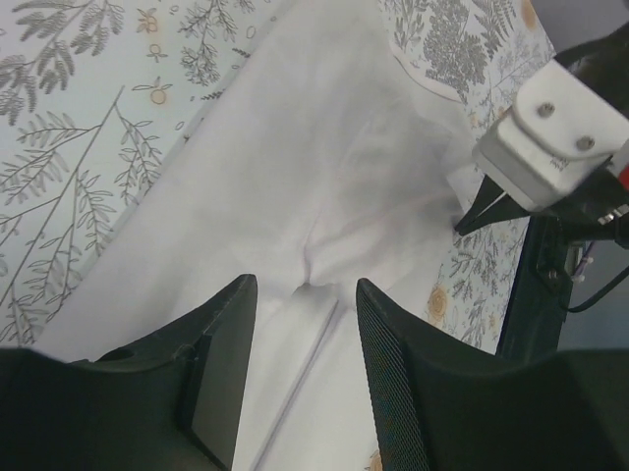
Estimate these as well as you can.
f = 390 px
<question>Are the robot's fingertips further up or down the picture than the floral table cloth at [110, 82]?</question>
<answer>The robot's fingertips are further down in the picture.</answer>
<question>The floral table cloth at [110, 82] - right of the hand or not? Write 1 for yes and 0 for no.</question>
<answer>0</answer>
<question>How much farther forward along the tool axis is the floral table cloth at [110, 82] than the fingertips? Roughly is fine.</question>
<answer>The floral table cloth at [110, 82]: 0.11 metres.</answer>
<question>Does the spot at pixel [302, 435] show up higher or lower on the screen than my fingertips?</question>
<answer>The spot at pixel [302, 435] is lower in the frame.</answer>
